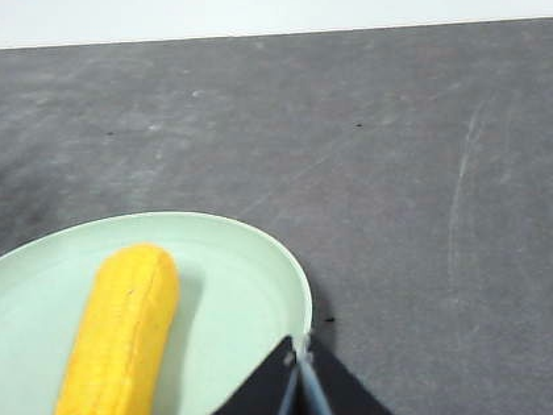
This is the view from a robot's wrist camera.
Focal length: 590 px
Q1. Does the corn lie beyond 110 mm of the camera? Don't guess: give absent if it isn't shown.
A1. Yep.

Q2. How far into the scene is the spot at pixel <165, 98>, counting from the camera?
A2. 625 mm.

